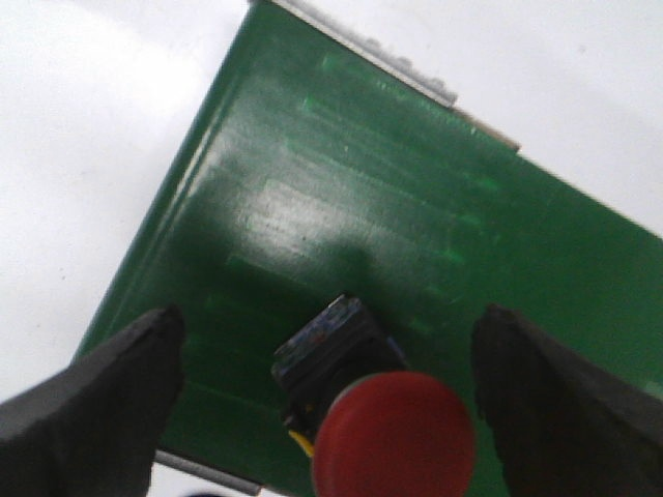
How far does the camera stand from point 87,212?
0.23 metres

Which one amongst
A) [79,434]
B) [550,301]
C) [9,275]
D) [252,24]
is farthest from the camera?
[9,275]

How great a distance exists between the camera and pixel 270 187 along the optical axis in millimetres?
176

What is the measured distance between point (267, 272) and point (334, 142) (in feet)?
0.17

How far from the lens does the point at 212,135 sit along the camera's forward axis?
0.561 ft

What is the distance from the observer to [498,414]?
0.341ft

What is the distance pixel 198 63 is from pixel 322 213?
104 millimetres

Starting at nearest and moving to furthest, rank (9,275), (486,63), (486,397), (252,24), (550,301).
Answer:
1. (486,397)
2. (252,24)
3. (550,301)
4. (9,275)
5. (486,63)

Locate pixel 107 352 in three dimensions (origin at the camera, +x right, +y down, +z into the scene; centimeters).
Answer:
(-4.0, 2.3, 9.1)

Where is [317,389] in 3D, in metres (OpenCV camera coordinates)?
(-0.005, 0.052, 0.160)

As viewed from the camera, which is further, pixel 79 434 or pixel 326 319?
pixel 326 319

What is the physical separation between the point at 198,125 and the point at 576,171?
20.7 centimetres

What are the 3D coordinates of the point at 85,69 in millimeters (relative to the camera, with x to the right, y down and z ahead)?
(-108, -68, 223)

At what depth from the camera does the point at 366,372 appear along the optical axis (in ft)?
0.49

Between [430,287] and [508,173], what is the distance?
0.05m

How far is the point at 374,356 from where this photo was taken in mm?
161

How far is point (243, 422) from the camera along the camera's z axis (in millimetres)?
180

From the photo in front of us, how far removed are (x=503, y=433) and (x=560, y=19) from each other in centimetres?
24.0

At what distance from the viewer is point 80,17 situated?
0.725 feet

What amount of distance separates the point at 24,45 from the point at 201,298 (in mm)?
140

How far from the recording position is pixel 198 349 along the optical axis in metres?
0.17

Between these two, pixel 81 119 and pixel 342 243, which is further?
pixel 81 119

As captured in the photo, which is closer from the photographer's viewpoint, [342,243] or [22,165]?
[342,243]
